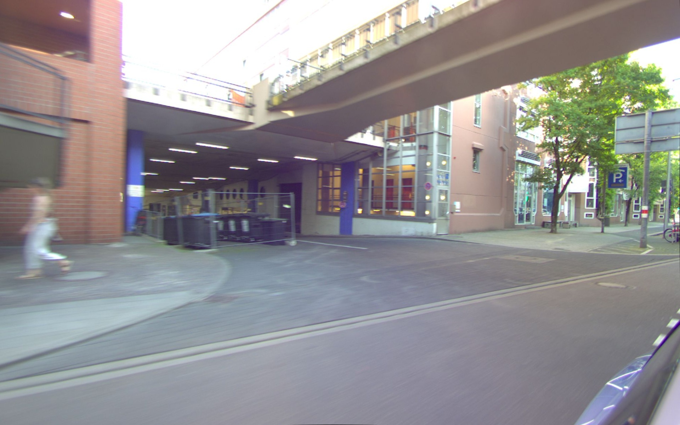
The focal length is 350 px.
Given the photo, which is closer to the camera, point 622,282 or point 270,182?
point 622,282

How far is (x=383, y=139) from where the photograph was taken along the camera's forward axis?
19996mm

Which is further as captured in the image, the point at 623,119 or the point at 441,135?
the point at 441,135

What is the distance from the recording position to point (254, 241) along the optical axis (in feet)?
51.5

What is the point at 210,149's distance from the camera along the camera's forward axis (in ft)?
67.8

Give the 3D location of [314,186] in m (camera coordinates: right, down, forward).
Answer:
(-1.53, -1.53, 25.52)

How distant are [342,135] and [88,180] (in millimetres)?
10048

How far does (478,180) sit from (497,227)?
3517mm

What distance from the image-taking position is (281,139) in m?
16.7

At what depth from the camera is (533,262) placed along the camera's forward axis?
9.76m

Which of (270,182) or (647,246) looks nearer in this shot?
(647,246)

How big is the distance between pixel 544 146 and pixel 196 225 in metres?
22.6

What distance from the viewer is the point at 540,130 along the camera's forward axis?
25.9 meters

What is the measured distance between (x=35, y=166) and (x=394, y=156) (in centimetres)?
1588

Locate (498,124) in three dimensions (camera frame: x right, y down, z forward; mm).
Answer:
(10160, -5063, 21918)

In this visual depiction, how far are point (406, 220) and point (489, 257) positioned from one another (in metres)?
8.25

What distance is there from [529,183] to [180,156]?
24.4 m

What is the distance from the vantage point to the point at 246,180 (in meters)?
36.8

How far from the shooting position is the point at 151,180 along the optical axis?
3670cm

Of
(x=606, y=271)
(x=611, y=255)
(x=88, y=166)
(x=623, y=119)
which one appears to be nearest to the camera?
(x=606, y=271)

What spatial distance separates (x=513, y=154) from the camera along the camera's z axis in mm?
22963

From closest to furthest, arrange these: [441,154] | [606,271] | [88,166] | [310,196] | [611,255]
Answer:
1. [606,271]
2. [88,166]
3. [611,255]
4. [441,154]
5. [310,196]

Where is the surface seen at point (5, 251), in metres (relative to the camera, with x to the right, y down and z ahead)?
(-7.83, 0.98, 8.34)
